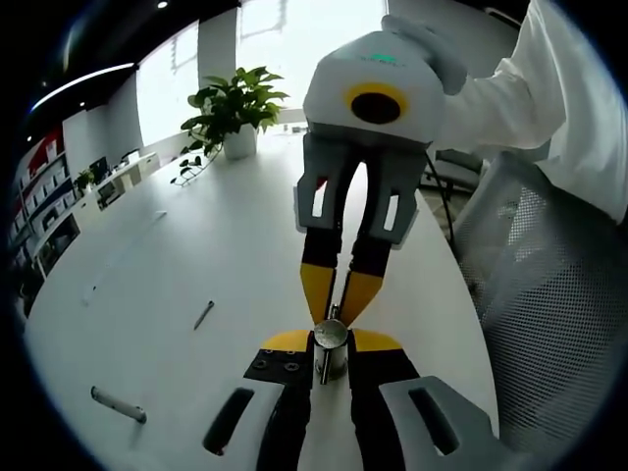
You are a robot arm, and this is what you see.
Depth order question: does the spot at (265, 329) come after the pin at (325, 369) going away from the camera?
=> yes
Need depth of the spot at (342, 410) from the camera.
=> Depth: 11.7 centimeters.
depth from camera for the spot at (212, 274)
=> Its depth is about 23.2 centimeters.
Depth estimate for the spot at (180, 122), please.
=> 217.3 centimeters.
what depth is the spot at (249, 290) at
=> Depth: 21.3 centimeters.
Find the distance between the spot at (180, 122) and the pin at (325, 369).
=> 355.8 centimeters
